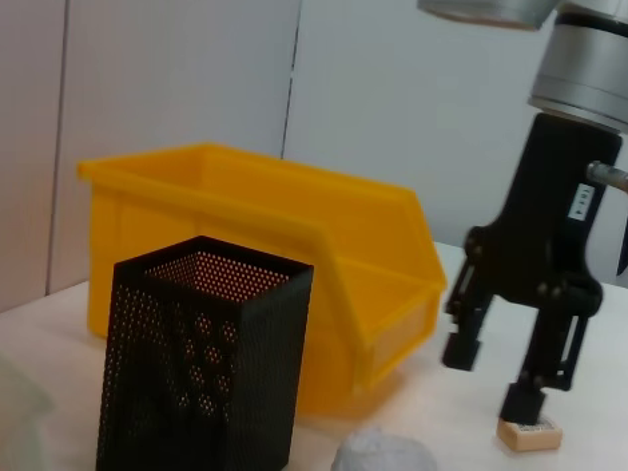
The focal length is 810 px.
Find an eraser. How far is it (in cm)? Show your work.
Position in the image: (543, 436)
Edge pixels: (499, 437), (561, 433)
Span in pixels = √((561 - 499)² + (437 - 433)²) = 62 px
Actual span ≈ 3.6 cm
Distance = focal length × actual span / span in pixels = 810 × 3.6 / 62 = 47.0 cm
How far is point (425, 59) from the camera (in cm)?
91.6
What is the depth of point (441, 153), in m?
0.93
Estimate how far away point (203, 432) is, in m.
0.37
